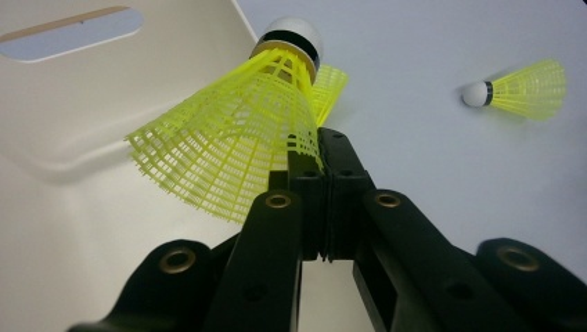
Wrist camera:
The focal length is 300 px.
Query: Estimate depth: the spot at 82,187. (Unit: cm)
Result: It's roughly 25.6 centimetres from the lens.
Query: From the camera, how far is the spot at 547,82 (cm)?
Result: The spot at 547,82 sits about 29.7 centimetres away.
Query: Determine the distance from the spot at 417,192 to the spot at 546,58. (Unit: cm)
Result: 26.4 centimetres or so.
Query: In terms of distance to the camera, which is greater: the spot at 57,91 or the spot at 475,49?
Result: It would be the spot at 475,49.
Query: Could you estimate how far the spot at 582,191 is from the camera (cm)?
Result: Close to 32.8 centimetres.
